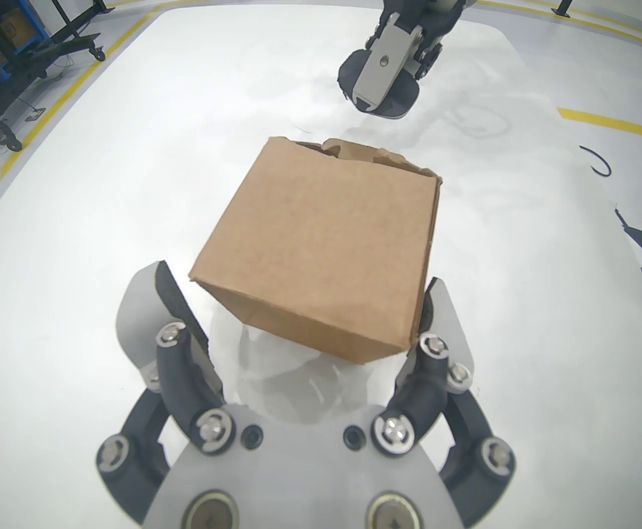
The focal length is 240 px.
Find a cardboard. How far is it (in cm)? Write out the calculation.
Position in the image: (317, 252)
Opposite edges: (227, 207), (425, 275)
Size in pixels = sqrt((425 - 227)^2 + (275 - 207)^2) = 209 px
Physical size ≈ 8.5 cm
Distance = focal length * physical size / size in pixels = 240 * 8.5 / 209 = 9.8 cm
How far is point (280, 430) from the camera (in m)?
0.060
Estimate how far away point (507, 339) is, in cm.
15.7
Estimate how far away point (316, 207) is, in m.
0.102
